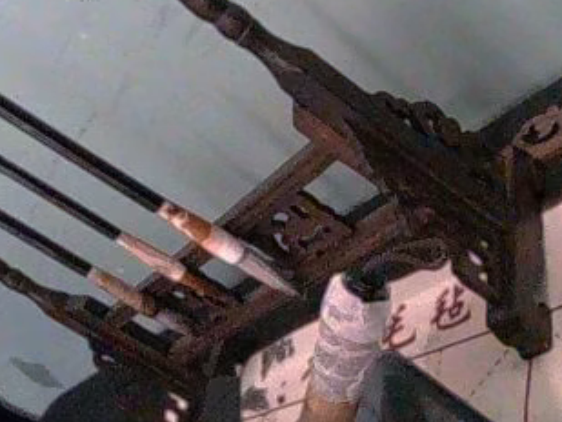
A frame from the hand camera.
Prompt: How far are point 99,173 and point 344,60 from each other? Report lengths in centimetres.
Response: 15.7 cm

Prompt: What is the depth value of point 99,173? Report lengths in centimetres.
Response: Approximately 31.7 cm.

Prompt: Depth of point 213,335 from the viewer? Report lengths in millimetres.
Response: About 411 mm from the camera.

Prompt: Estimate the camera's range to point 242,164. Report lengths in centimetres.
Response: It's roughly 49.1 cm from the lens.

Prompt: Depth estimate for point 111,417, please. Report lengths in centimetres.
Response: Roughly 68.6 cm.

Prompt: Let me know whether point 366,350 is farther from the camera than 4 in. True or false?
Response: True.

